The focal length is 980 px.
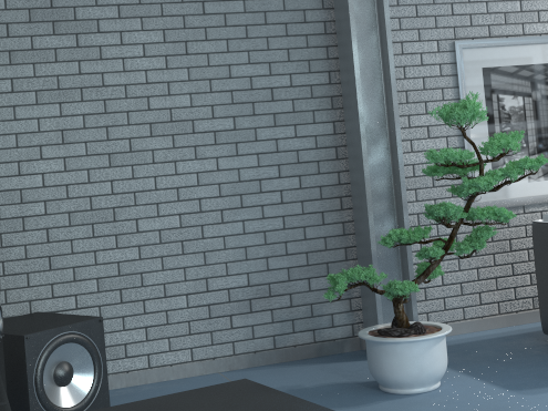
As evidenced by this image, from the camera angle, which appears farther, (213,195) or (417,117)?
(417,117)

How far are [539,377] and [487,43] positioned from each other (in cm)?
210

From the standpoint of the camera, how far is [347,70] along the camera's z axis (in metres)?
5.39

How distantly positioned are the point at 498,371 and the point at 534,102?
1860mm

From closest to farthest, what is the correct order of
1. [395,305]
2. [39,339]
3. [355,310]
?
1. [39,339]
2. [395,305]
3. [355,310]

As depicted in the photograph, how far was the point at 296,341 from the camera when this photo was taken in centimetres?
555

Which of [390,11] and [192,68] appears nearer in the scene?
[192,68]

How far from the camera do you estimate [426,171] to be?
15.2 ft

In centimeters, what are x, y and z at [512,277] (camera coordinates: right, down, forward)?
(142, 42, 599)

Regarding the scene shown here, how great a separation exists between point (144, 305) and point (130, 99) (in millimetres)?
1099

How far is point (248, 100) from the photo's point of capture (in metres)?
5.42

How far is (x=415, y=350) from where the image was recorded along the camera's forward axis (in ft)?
15.0

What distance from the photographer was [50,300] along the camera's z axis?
16.8 ft

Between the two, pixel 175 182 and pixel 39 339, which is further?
pixel 175 182

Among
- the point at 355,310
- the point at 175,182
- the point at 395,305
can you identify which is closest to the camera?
the point at 395,305

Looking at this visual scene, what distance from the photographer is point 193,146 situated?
533cm

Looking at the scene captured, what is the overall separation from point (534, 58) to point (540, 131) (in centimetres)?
45

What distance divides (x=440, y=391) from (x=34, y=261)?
2.12 m

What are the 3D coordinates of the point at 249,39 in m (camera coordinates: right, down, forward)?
(-0.14, -0.92, 5.42)

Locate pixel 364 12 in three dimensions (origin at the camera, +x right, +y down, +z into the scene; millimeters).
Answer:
(505, -1069, 5403)

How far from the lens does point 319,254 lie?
558 cm

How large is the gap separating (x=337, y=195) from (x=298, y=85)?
661 mm

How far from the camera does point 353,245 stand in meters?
5.65
